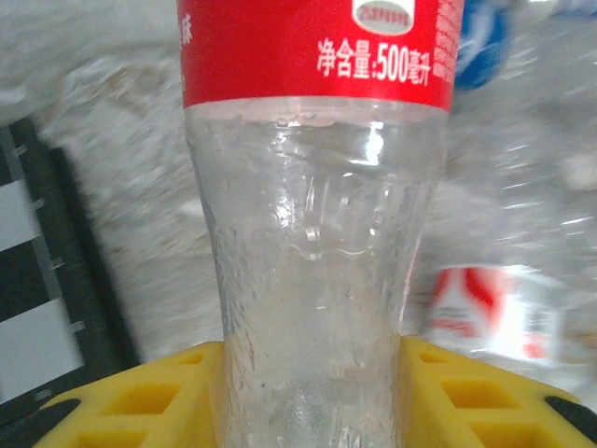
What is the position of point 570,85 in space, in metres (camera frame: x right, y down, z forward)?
(0.242, -0.126, 0.328)

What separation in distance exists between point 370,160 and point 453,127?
0.281 meters

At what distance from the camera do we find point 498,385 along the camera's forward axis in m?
0.067

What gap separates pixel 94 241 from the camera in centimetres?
24.9

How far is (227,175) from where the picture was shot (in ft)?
0.202

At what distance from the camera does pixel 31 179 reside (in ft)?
0.733

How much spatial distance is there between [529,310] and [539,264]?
3.81 inches

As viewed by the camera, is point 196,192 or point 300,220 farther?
point 196,192

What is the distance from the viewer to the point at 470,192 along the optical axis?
11.42 inches

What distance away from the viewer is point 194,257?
25.9 centimetres

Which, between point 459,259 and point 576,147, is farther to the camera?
point 576,147

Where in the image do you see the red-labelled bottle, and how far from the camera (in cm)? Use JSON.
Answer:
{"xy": [317, 234], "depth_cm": 6.1}

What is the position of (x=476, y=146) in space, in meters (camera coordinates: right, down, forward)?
(0.144, -0.065, 0.303)

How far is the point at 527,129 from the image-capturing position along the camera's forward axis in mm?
311

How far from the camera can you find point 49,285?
20.7 centimetres

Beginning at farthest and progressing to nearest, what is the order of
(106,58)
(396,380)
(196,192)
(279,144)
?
(106,58) → (196,192) → (396,380) → (279,144)

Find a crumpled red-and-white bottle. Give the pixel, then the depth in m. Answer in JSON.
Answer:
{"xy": [485, 313], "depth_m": 0.204}

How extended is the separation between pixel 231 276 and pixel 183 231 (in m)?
0.210

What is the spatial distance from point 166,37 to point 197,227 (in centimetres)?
17.2
